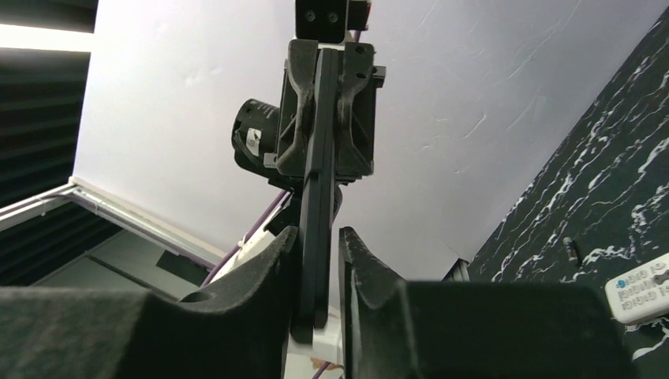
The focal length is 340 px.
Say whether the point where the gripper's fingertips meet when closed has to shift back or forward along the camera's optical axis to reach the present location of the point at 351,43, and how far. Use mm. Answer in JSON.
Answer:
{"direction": "forward", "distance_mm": 105}

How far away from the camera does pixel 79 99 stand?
7.248 ft

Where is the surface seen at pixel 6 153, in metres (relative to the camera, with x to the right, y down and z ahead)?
(-1.865, -0.224, 1.923)

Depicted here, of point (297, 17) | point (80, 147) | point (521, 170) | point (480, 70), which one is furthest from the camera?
point (80, 147)

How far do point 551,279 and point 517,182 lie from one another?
251 mm

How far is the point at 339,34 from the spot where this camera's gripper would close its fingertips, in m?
0.195

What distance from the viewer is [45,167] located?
86.17 inches

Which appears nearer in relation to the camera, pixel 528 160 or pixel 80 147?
pixel 528 160

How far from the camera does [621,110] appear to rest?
0.511m

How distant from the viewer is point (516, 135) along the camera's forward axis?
649 mm

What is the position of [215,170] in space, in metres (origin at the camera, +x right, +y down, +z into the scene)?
(-0.277, -0.053, 0.793)

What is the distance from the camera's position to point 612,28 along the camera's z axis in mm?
564

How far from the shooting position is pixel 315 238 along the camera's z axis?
12.5 cm

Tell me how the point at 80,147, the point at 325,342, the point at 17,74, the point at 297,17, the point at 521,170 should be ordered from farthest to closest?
the point at 17,74 → the point at 80,147 → the point at 521,170 → the point at 325,342 → the point at 297,17

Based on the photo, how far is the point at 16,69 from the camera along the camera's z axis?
1.782m

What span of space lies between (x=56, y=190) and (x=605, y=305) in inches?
40.21

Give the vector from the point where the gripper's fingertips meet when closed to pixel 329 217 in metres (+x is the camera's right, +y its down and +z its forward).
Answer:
(0.006, -0.008, -0.018)

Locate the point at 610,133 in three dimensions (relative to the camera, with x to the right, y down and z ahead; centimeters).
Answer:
(41.5, -9.0, 51.1)

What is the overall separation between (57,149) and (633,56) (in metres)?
2.840

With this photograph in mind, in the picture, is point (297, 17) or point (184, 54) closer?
point (297, 17)

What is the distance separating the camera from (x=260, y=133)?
0.324m

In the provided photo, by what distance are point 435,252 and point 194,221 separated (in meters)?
0.587

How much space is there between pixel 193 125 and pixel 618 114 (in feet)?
2.584

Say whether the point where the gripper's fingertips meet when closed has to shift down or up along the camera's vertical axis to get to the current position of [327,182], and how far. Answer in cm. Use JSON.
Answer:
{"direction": "up", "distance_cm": 2.2}

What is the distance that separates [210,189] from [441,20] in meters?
0.609

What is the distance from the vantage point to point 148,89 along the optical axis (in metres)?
0.750

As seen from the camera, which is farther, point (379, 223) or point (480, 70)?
point (379, 223)
